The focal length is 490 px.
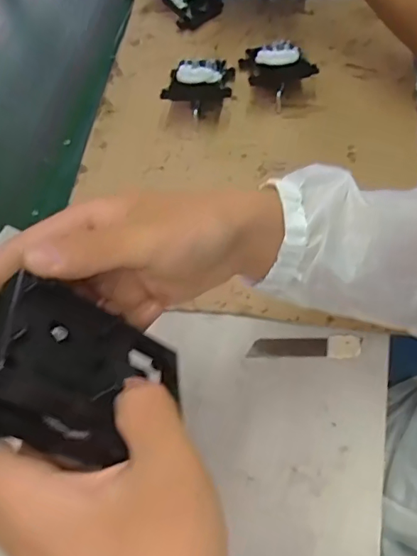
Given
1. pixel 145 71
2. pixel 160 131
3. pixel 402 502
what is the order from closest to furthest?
pixel 402 502, pixel 160 131, pixel 145 71

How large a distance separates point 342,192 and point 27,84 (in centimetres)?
59.6

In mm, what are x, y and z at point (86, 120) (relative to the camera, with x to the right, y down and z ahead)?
(-155, -201, 624)

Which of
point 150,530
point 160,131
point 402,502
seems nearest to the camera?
point 150,530

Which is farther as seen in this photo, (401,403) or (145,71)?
(145,71)

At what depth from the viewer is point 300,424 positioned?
0.41m

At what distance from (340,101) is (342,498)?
0.43 m

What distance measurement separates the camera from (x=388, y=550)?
421 mm

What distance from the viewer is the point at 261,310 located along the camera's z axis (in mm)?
456

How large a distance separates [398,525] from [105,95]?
57.1cm

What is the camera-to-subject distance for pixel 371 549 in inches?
14.00

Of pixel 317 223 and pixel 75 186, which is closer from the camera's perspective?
pixel 317 223

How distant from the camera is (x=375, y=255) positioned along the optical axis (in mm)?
313

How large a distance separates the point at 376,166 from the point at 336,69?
0.16 m

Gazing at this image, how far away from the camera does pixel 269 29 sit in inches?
26.04

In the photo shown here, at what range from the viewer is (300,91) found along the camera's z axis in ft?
1.95

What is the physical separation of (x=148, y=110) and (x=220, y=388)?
1.194 ft

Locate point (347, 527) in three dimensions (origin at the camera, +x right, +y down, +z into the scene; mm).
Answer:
(102, 183, 365)

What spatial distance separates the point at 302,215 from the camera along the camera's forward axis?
301mm

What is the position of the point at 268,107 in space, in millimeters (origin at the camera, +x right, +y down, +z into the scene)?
(75, -212, 596)

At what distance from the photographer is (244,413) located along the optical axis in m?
0.42

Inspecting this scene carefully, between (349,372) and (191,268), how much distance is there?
0.23 meters

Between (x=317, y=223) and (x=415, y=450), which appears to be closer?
(x=317, y=223)
